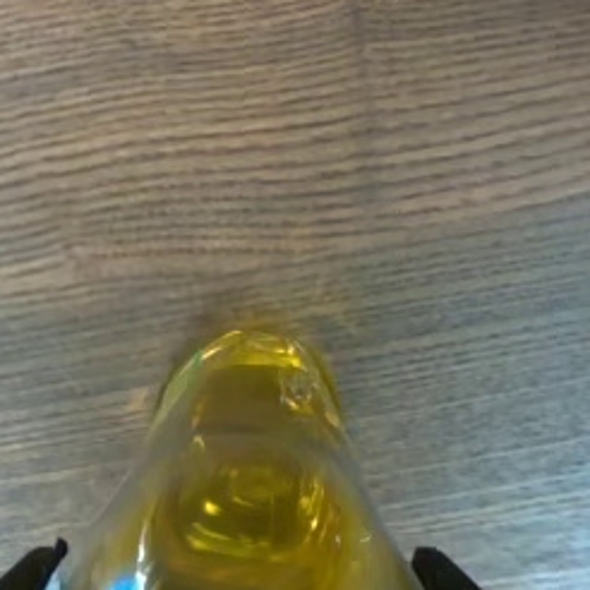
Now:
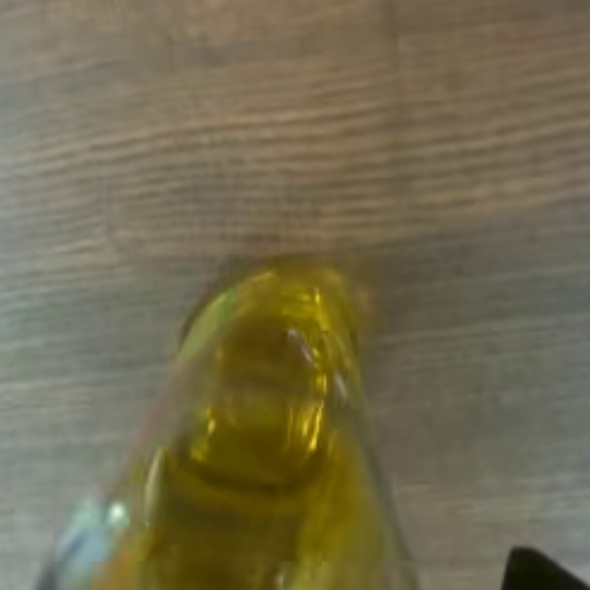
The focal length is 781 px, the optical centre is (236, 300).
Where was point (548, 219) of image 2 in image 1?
[512, 225]
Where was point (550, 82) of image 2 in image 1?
[511, 90]
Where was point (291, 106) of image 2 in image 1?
[258, 114]
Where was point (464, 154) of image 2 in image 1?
[431, 162]
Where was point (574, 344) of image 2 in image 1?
[541, 348]
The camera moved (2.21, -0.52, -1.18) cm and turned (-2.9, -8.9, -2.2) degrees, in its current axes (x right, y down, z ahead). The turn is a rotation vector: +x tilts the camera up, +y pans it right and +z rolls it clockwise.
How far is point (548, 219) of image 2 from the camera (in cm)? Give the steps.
Match in image 1: (512, 225)
Lens distortion: small
With the camera's turn undone = (512, 225) rotated by (2.9, 8.9, 2.2) degrees = (664, 192)
Parallax in x = 664 - 548 = 116 px
Pixels from centre = 664 - 236 = 428 px
Depth = (focal length * move right - pixels from centre * move ahead) / parallax = (781 * 2.21 - 428 * (-1.18)) / 116 = (1726.01 - (-505.04)) / 116 = 2231.05 / 116 = 19.2 cm
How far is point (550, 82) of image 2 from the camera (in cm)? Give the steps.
Match in image 1: (511, 90)
Lens distortion: small
With the camera's turn undone = (511, 90) rotated by (2.9, 8.9, 2.2) degrees = (672, 44)
Parallax in x = 672 - 550 = 122 px
Pixels from centre = 672 - 236 = 436 px
Depth = (focal length * move right - pixels from centre * move ahead) / parallax = (781 * 2.21 - 436 * (-1.18)) / 122 = (1726.01 - (-514.48)) / 122 = 2240.49 / 122 = 18.4 cm
